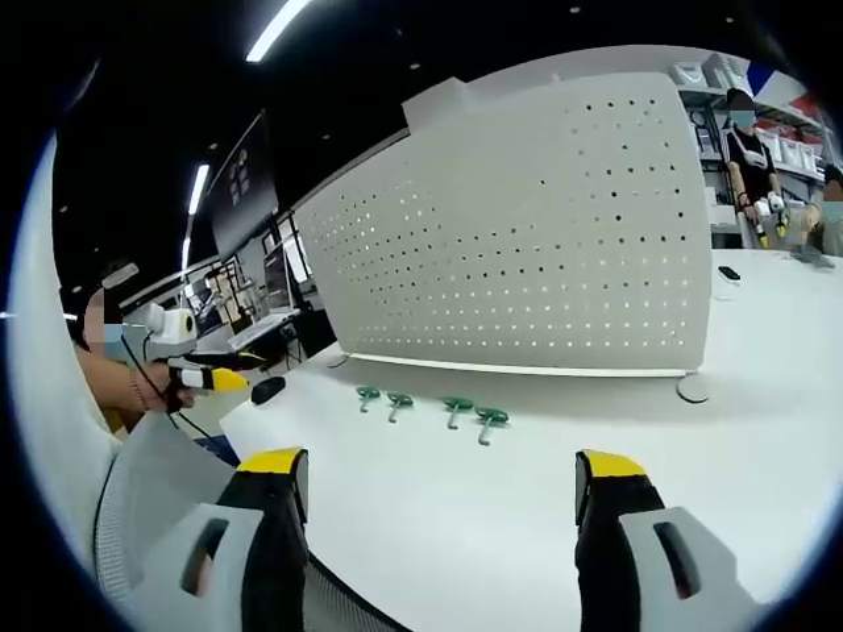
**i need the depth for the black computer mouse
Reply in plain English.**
Estimated at 0.542m.

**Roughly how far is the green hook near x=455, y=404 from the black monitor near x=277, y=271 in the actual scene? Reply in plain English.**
Close to 0.869m.

